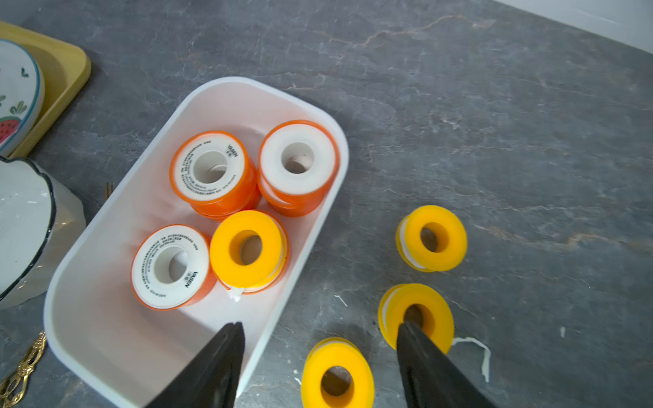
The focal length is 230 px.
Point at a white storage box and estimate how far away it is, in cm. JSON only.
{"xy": [123, 344], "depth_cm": 18.5}
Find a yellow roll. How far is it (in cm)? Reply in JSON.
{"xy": [334, 352], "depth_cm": 18.8}
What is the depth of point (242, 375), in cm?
14.8
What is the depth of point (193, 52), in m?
0.317
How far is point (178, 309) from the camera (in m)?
0.220
